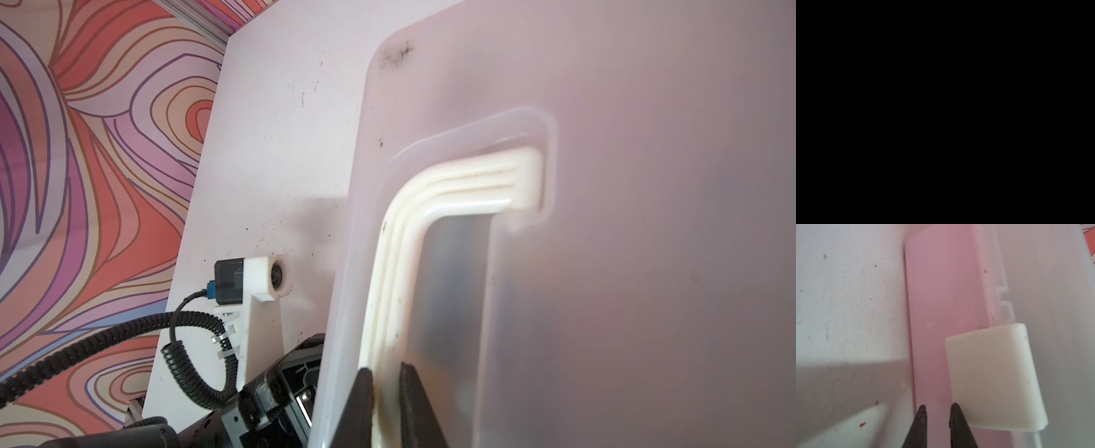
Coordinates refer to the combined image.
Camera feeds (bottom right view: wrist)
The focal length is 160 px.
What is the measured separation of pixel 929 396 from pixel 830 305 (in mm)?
83

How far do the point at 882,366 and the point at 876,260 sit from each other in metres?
0.066

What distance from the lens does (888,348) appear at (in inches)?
4.25

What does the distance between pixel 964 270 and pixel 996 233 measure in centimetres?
2.7

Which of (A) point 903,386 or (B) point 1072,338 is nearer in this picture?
(B) point 1072,338

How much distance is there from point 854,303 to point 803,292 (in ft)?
0.078

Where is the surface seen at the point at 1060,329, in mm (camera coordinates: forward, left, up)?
(88, -60, 4)

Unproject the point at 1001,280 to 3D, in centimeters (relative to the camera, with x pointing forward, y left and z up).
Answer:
(9.2, -3.2, 3.0)

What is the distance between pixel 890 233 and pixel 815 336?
9.7 cm

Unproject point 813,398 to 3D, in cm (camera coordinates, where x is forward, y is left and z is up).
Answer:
(6.5, 5.3, -2.3)

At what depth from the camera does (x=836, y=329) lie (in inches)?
2.95

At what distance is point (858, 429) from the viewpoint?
0.270 feet

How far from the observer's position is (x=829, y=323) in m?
0.072

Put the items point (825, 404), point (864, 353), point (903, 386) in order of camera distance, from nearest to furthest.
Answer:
1. point (825, 404)
2. point (864, 353)
3. point (903, 386)

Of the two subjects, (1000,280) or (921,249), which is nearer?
(1000,280)

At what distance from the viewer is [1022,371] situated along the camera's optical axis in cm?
7.7

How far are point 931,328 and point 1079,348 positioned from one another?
3.37 inches

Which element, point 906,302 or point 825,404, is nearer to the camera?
point 825,404

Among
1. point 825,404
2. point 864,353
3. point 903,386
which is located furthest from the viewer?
point 903,386

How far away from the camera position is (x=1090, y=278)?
3.29 inches

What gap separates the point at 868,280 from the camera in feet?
0.315

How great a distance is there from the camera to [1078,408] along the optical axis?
0.087 m

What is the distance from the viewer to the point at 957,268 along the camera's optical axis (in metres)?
0.109
